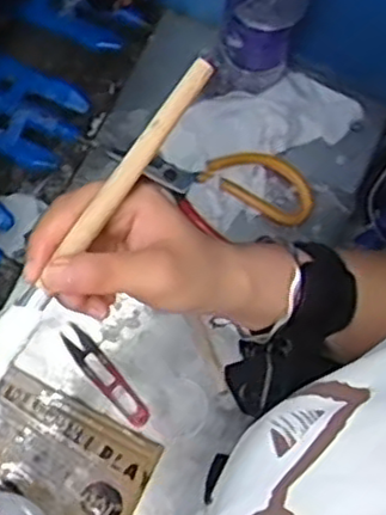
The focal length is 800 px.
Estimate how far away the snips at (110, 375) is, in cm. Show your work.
Edges: (62, 330), (141, 428)
Physical size ≈ 10.8 cm
Size in pixels = √((141 - 62)² + (428 - 330)²) = 126 px
Distance from the camera = focal length × physical size / size in pixels = 800 × 10.8 / 126 = 68.6 cm
